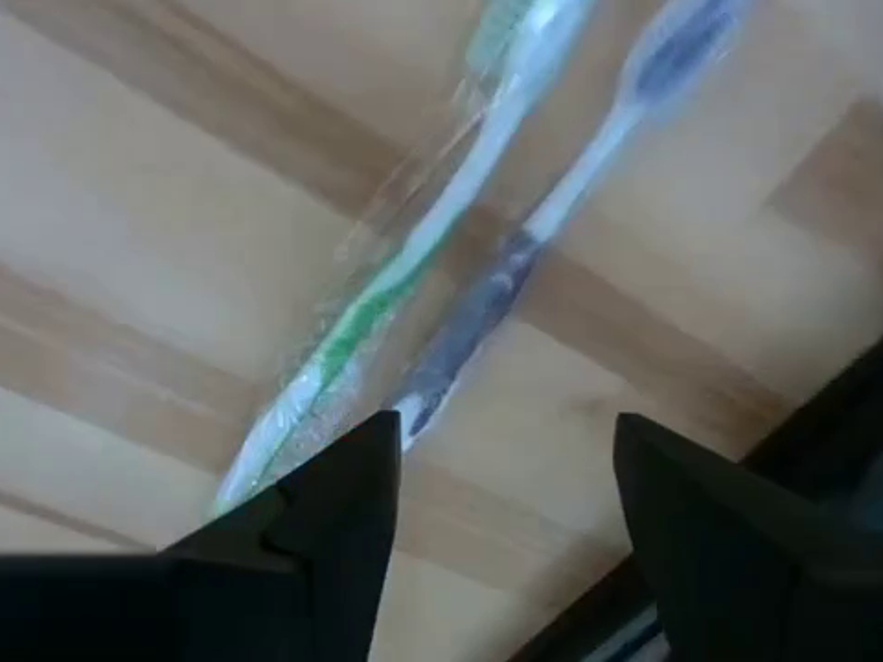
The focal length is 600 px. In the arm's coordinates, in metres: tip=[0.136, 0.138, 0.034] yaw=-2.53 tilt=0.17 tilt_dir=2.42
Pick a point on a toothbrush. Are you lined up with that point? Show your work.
Toothbrush: pixel (685, 37)
Spot straight below the gripper: (486, 317)
Gap right in the picture ~ 0.039 m
Gap up in the picture ~ 0.062 m
Picture right, in the arm's axes = (cos(yaw), sin(yaw)) = (cos(-2.53), sin(-2.53)) = (-0.819, -0.574)
Picture up, in the arm's axes = (-sin(yaw), cos(yaw)) = (0.574, -0.819)
Move = gap right * picture right + gap up * picture up = 0.039 * (-0.819, -0.574) + 0.062 * (0.574, -0.819) = (0.004, -0.073) m
Goal = tip + move = (0.136, 0.138) + (0.004, -0.073) = (0.140, 0.065) m
Distance to move = sqrt(0.004**2 + (-0.073)**2) = 0.073 m
Lined up (within 0.02 m)? 0.073 >= 0.02, so no
